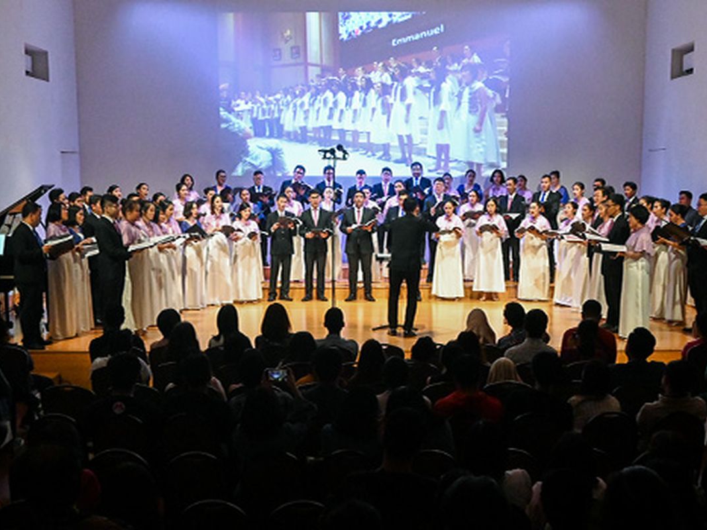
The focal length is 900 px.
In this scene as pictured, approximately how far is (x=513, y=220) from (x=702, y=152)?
3.38 m

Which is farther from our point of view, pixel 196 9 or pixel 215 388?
pixel 196 9

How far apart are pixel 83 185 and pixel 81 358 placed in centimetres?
941

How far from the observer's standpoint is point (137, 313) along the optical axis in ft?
36.6

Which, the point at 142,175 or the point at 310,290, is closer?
the point at 310,290

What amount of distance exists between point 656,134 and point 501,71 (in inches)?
134

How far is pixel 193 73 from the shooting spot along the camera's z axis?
62.1 feet

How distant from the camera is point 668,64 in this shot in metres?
17.4

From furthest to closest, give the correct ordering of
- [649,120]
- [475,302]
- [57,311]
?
[649,120], [475,302], [57,311]

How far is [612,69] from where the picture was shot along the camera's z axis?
62.3ft

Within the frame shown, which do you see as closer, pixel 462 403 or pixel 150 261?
pixel 462 403

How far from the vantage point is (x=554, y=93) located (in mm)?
19186

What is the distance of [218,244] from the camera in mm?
14063

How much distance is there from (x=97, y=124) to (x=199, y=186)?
2443 millimetres

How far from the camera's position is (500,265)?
14351 millimetres

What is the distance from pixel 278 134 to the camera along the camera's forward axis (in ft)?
61.8

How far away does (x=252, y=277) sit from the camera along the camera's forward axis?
47.2 ft

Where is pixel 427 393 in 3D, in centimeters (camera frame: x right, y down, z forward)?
(51, 89, 621)

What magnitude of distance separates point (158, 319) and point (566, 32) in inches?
536

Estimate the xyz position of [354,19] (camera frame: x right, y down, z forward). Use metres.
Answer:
(0.03, -5.11, 18.70)

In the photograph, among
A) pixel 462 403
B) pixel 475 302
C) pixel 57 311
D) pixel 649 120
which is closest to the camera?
pixel 462 403

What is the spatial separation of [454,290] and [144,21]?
9.11 metres

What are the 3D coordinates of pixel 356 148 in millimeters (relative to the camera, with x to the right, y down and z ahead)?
(70, -2440, 18859)
